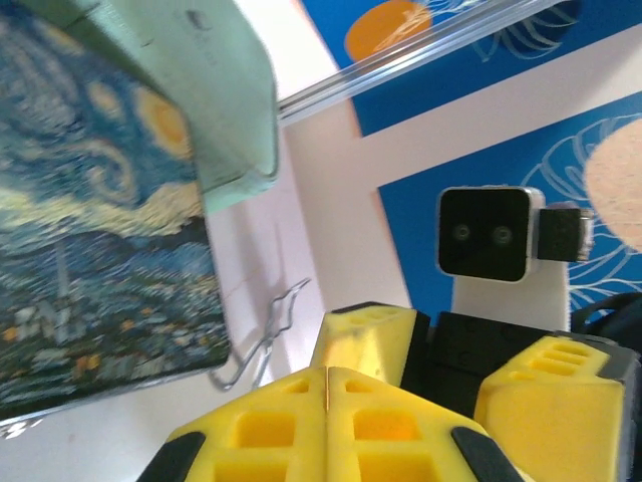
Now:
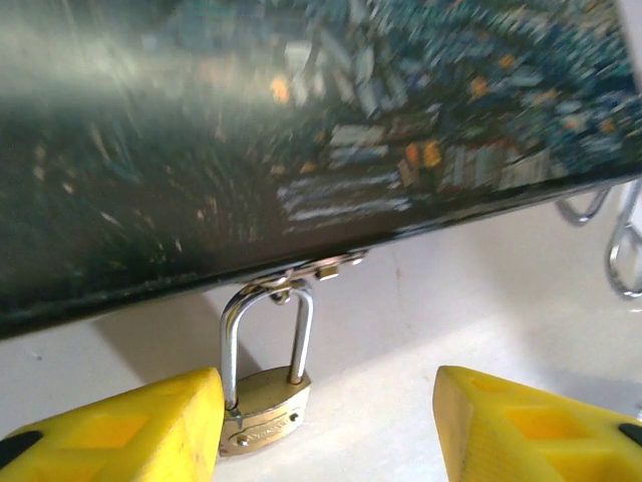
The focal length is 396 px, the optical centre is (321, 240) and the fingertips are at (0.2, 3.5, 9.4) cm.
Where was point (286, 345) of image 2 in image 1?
out of view
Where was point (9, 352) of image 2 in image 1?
out of view
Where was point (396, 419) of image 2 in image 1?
out of view
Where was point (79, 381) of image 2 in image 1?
out of view
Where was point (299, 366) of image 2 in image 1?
out of view
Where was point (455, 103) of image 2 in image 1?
[112, 334]
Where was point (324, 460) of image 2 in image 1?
out of view
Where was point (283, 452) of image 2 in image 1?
out of view
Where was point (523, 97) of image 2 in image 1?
[153, 329]
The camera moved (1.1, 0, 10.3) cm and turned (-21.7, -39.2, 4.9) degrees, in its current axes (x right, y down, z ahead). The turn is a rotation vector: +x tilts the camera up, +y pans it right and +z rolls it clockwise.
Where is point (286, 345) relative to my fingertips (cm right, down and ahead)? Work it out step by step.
Same point in image 1: out of view, so can't triangulate
Estimated depth ≈ 14.8 cm
Right of the camera = (x - centre x) * depth / focal length = (286 - 321) * 14.8 / 396 = -1.3 cm
Down from the camera = (y - centre y) * depth / focal length = (345 - 240) * 14.8 / 396 = 3.9 cm
From the fingertips = (right, down, depth) - fingertips = (-1.3, 3.9, 14.8) - (0.2, 3.5, 9.4) = (-1.5, 0.4, 5.4) cm
Between the fingers? no
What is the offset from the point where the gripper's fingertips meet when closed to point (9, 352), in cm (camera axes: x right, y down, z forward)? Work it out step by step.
Same point in image 1: out of view, so can't triangulate
Estimated depth ≈ 11.0 cm
Right of the camera ≈ -8.8 cm
Down from the camera ≈ 3.2 cm
From the fingertips = (right, down, depth) - fingertips = (-8.8, 3.2, 11.0) - (0.2, 3.5, 9.4) = (-9.0, -0.3, 1.6) cm
Between the fingers? no
